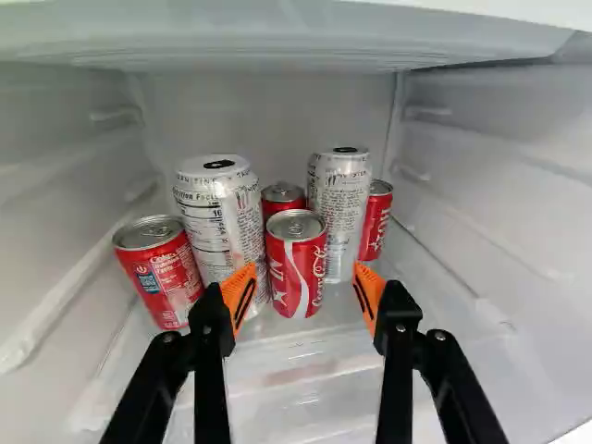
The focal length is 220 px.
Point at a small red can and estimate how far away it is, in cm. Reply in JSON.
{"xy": [296, 266], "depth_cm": 19.1}
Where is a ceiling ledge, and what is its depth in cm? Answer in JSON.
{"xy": [277, 37], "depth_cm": 9.6}
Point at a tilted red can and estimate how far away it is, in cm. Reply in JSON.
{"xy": [164, 282], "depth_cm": 18.6}
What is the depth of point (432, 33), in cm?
9.6
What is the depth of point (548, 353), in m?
0.193
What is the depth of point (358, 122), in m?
0.345
